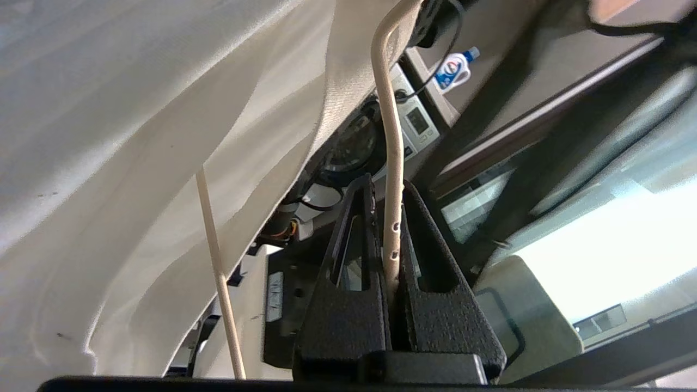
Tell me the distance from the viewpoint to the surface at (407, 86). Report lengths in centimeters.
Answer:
98.0cm
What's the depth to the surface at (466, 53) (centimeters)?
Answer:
111.8cm
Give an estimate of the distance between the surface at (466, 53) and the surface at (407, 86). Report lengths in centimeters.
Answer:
29.3cm
